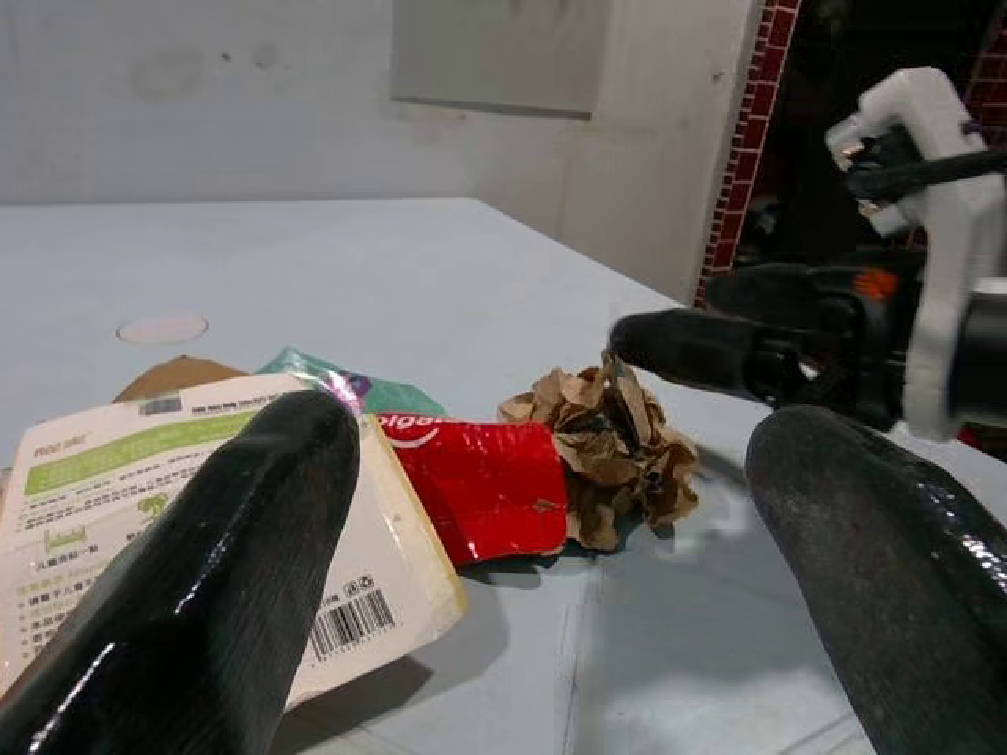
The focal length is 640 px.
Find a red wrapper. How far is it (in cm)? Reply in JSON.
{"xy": [479, 488], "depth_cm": 23.3}
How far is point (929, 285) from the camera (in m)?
0.20
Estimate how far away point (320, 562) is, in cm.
8.6
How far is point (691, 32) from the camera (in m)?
0.93
